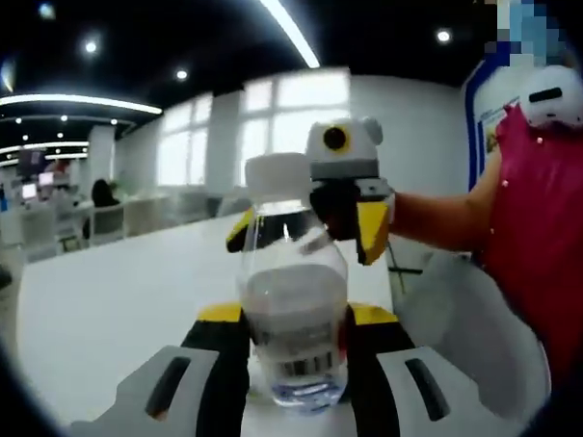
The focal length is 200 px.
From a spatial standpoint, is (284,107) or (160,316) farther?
(284,107)

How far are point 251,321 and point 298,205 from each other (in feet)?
0.192

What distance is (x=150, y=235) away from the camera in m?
0.931

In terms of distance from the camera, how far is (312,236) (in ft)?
0.287

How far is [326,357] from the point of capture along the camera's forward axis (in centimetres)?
8.7

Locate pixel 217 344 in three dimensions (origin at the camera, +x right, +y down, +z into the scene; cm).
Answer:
(-3.0, 5.1, 6.8)

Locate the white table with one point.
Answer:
[104, 309]

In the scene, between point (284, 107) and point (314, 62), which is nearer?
point (314, 62)

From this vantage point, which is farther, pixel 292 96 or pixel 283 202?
pixel 292 96

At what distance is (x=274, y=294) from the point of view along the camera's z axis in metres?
0.082

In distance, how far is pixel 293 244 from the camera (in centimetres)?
8.4

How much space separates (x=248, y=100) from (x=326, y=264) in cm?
338.9

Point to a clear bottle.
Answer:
(292,309)

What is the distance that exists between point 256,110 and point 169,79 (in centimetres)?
195.9

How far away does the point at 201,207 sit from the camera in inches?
103.95

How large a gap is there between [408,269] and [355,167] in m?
2.679

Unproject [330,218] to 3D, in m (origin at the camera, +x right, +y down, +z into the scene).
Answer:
(0.042, -0.001, 0.221)

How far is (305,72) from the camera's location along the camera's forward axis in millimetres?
2426

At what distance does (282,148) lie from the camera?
273.0 cm
